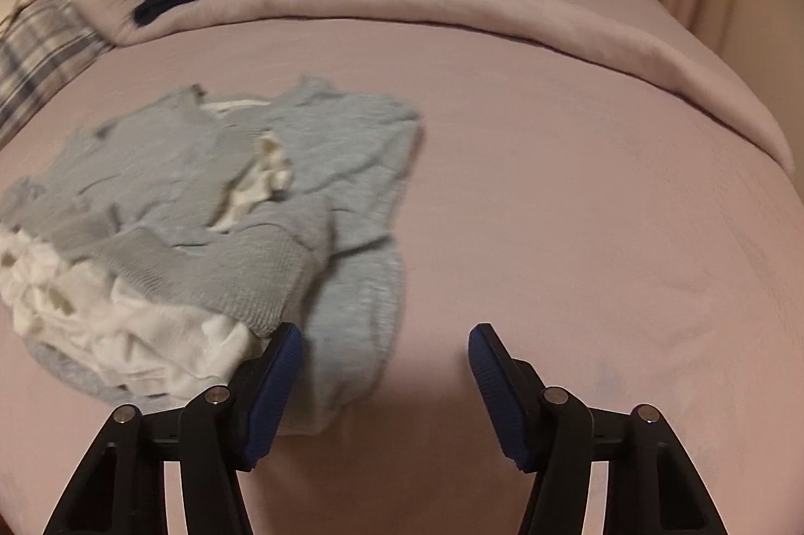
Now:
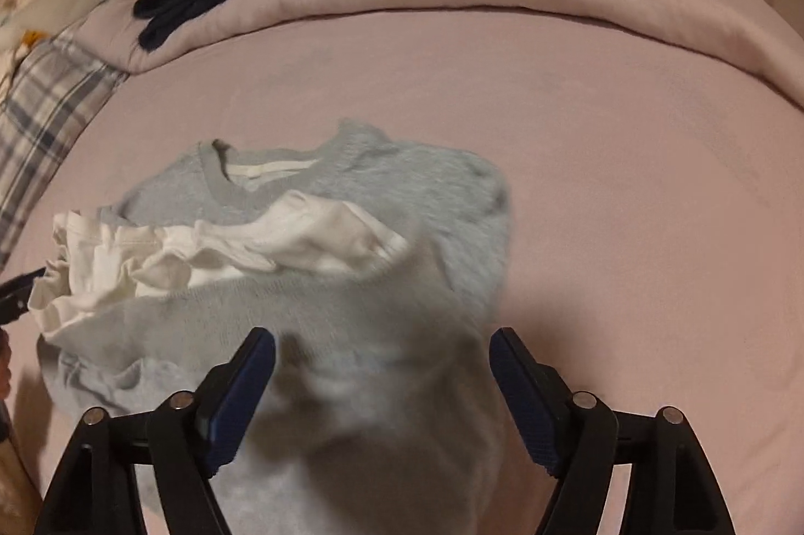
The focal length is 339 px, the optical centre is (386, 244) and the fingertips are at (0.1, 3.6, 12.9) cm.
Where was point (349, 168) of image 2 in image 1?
[302, 103]
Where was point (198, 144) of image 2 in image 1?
[178, 88]
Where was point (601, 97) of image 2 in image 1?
[509, 83]
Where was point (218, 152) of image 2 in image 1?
[196, 94]
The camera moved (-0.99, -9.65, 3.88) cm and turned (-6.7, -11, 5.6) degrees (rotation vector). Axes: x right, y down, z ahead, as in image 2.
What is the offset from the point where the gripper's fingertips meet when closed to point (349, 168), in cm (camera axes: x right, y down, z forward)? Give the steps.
Same point in image 1: (302, 103)
Lens distortion: too large to triangulate
Depth by eye ≈ 22.4 cm
Right of the camera = (x − centre x) × depth ÷ focal length = (349 − 386) × 22.4 ÷ 339 = -2.4 cm
Down from the camera = (y − centre y) × depth ÷ focal length = (168 − 244) × 22.4 ÷ 339 = -5.0 cm
From the fingertips = (right, down, depth) − fingertips = (-2.4, -5.0, 22.4) − (0.1, 3.6, 12.9) = (-2.5, -8.6, 9.5) cm
If I closed now, would that point be between the fingertips? no
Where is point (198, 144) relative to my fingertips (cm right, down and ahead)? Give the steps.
Same point in image 1: (178, 88)
Lens distortion: too large to triangulate
Depth by eye ≈ 27.4 cm
Right of the camera ≈ -17.7 cm
Down from the camera ≈ -9.4 cm
From the fingertips = (right, down, depth) − fingertips = (-17.7, -9.4, 27.4) − (0.1, 3.6, 12.9) = (-17.8, -13.0, 14.5) cm
If I closed now, would that point be between the fingertips? no
